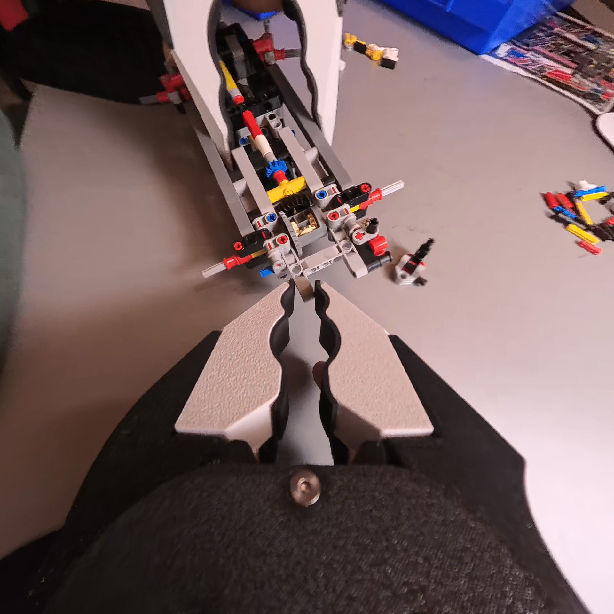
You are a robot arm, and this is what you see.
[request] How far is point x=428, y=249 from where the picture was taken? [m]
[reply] 0.179
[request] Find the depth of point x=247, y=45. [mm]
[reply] 184
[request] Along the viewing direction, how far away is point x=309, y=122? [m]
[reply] 0.166
